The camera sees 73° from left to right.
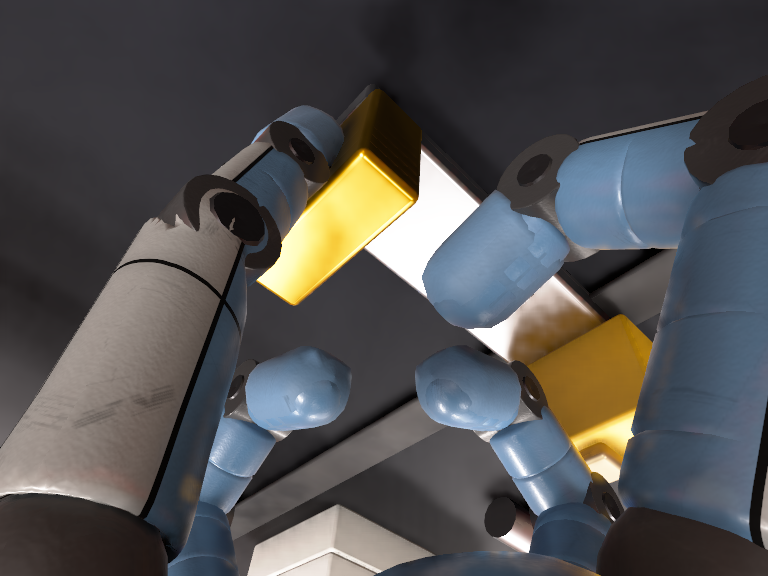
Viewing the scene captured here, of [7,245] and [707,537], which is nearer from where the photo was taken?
[707,537]

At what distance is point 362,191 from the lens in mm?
114

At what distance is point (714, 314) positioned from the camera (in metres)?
0.051

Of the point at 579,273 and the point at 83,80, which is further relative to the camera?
the point at 579,273

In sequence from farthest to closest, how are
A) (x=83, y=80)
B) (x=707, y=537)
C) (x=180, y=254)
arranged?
(x=83, y=80), (x=180, y=254), (x=707, y=537)

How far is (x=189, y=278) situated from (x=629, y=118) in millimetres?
139

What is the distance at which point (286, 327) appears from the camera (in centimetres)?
21.8

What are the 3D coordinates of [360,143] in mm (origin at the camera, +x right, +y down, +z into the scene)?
(-5, -31, 111)

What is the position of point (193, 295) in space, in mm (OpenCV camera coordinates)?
(-24, 1, 64)

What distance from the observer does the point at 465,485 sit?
0.938 feet

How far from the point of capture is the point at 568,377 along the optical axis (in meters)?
0.182

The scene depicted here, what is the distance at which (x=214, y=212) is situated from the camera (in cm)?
7.5

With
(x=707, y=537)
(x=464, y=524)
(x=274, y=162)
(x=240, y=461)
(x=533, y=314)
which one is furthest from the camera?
(x=464, y=524)

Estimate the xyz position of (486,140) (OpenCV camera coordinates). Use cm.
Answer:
(3.2, -4.6, 16.0)

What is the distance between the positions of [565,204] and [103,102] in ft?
0.485

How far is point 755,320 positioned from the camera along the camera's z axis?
48mm

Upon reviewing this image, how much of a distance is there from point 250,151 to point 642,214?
67mm

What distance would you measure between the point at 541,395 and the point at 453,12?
0.340 feet

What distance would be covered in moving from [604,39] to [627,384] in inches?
3.99

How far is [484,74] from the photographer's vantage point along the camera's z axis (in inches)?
5.80

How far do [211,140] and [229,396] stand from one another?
85 mm

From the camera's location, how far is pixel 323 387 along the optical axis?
0.112 m

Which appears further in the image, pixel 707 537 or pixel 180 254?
pixel 180 254
